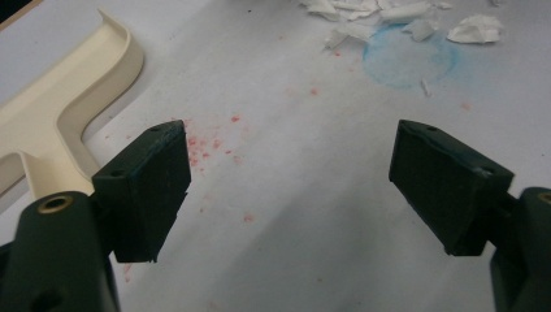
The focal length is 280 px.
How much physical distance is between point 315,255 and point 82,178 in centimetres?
13.1

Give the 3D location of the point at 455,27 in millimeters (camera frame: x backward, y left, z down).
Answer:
(-148, -96, -68)

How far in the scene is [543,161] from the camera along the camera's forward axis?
0.107m

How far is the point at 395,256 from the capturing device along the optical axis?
0.105 m

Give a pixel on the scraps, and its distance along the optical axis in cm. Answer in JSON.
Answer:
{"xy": [382, 17], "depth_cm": 16.3}

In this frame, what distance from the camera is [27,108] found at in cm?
21.7

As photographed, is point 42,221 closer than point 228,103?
Yes

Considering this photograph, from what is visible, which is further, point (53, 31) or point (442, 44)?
point (53, 31)

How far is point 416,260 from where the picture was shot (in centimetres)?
10.2

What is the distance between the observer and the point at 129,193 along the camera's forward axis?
0.067 metres

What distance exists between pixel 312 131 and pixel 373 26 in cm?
7.8

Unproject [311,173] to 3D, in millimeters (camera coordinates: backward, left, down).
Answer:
(-130, -17, 8)

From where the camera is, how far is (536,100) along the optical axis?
11.9 centimetres

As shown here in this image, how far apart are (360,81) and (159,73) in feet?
0.447

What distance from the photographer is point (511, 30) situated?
13.9 centimetres

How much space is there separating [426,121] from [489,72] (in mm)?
40

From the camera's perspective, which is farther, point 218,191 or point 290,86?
point 290,86

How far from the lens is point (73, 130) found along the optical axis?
6.97 inches
